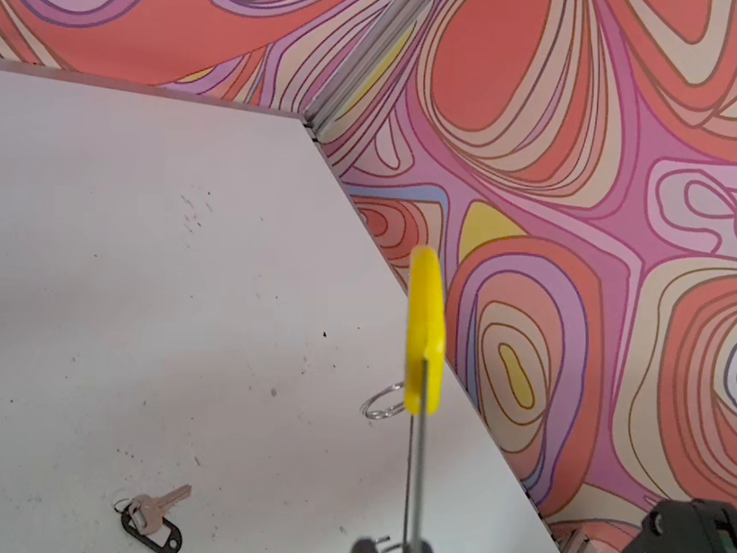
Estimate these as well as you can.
[request] Tell me which of point 159,66 and point 170,241 sits nearer to the lens.
[reply] In the comparison between point 159,66 and point 170,241, the closer to the camera is point 170,241.
[request] Of point 241,503 and point 654,26, which is a longer way from the camera?
[reply] Checking point 241,503 against point 654,26, the farther from the camera turns out to be point 654,26.
[request] Depth order question: does point 704,180 come after point 363,503 going away from the camera?
[reply] yep
[request] Point 101,310 — depth?
[reply] Point 101,310 is at a depth of 50.5 cm.
